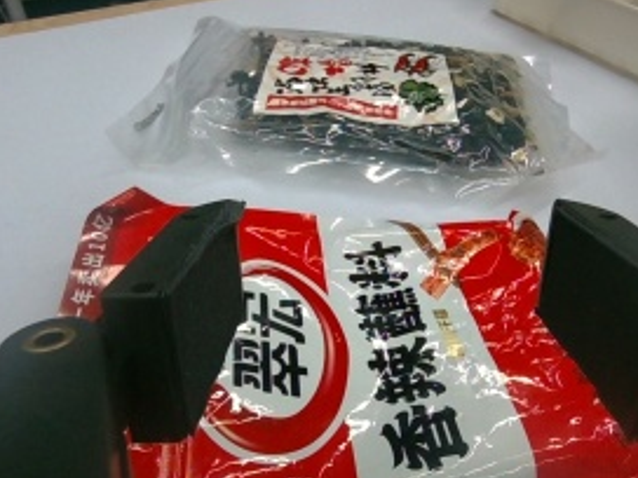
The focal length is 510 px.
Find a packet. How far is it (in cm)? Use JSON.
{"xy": [362, 108], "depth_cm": 30.0}
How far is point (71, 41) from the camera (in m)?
0.379
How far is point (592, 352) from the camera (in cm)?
9.4
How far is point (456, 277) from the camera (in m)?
0.225
